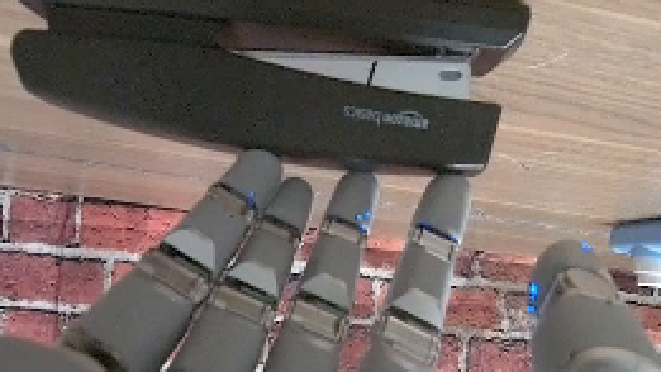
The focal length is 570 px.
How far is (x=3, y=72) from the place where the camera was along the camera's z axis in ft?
0.976

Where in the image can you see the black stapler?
(262, 46)

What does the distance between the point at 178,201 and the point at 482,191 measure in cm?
38.7

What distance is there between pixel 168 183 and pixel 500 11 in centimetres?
44.5

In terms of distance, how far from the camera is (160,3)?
177 mm

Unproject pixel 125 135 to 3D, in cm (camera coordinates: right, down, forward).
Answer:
(-14.0, -2.9, 39.4)

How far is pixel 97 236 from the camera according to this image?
0.757m

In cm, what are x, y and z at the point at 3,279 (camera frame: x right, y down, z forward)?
(-43.4, 11.8, 73.6)

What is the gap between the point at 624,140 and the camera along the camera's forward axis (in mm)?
295

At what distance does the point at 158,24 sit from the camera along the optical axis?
0.591 ft

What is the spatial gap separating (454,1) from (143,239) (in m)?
0.663

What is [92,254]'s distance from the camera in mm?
753

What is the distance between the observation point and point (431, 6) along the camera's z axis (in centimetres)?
17.1

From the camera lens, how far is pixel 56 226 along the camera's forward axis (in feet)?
2.478
